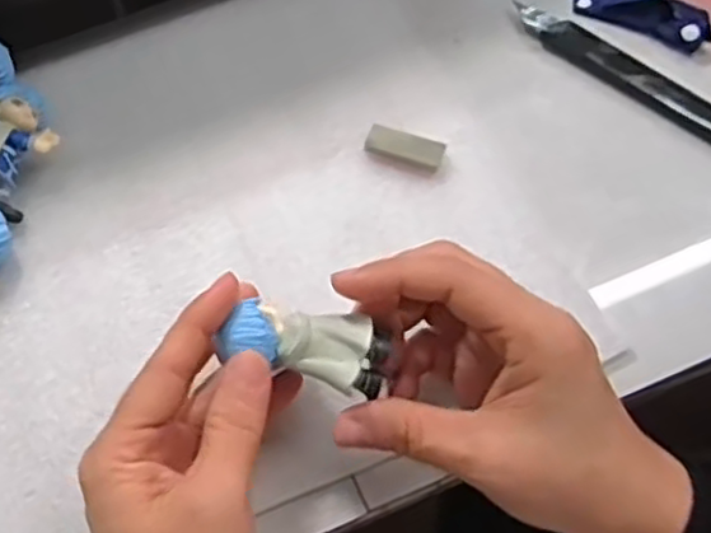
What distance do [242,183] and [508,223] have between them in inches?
4.71

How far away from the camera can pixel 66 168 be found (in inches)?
14.79

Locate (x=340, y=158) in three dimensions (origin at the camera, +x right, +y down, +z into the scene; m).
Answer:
(-0.008, -0.050, 0.390)

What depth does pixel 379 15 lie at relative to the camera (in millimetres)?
430

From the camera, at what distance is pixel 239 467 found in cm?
27.3

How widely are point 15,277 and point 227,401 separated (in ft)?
0.432

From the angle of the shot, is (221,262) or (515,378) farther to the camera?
(221,262)

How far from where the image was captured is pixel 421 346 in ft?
1.107

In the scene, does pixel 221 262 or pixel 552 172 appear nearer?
pixel 221 262

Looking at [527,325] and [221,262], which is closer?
[527,325]

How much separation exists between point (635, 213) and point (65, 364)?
25.7 cm

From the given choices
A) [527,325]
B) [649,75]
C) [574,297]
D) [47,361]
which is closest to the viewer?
[527,325]

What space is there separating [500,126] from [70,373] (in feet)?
0.739

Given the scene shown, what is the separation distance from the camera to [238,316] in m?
0.298

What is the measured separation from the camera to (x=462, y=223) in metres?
0.384

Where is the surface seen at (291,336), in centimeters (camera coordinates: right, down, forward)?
(-2.3, 2.5, 30.4)

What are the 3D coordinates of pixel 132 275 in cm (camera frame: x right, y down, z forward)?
(-9.7, 0.4, 35.8)

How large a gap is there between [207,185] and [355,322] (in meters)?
0.117

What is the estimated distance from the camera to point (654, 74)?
0.420 metres

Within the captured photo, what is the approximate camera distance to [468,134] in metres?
0.401

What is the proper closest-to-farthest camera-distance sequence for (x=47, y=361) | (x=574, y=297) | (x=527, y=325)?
1. (x=527, y=325)
2. (x=47, y=361)
3. (x=574, y=297)

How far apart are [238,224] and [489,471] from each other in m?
0.151

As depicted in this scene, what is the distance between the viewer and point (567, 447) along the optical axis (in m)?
0.292
